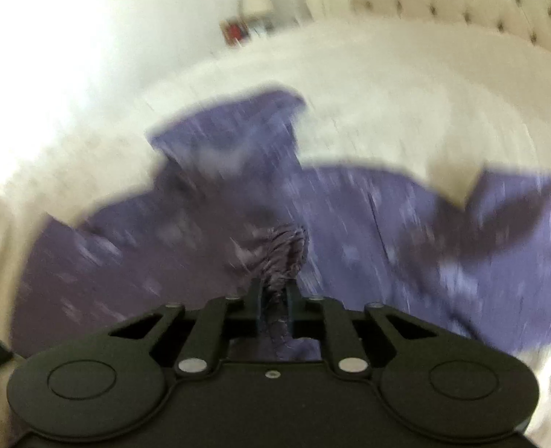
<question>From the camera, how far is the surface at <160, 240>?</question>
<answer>Approximately 259mm.</answer>
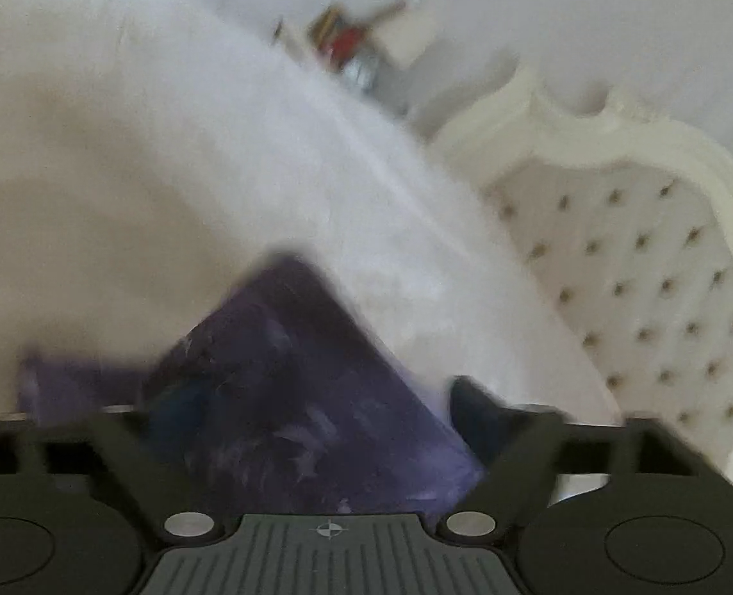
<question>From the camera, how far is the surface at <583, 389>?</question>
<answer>Approximately 1100mm.</answer>
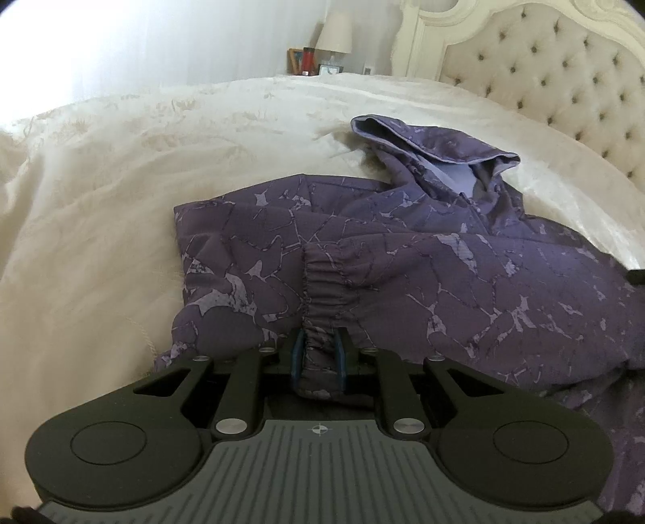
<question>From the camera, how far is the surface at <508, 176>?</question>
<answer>Approximately 412mm.</answer>
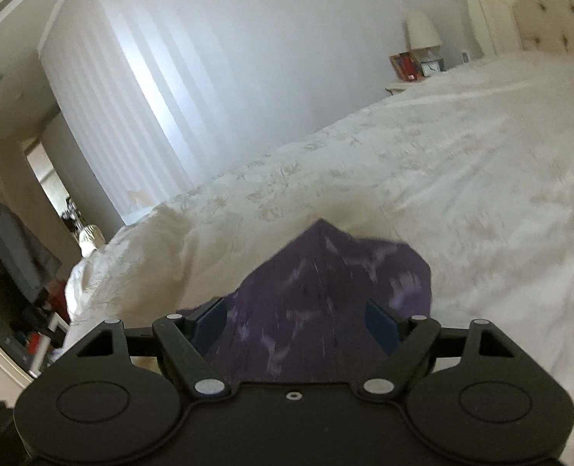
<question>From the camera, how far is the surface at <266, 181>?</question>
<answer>Approximately 647mm.</answer>
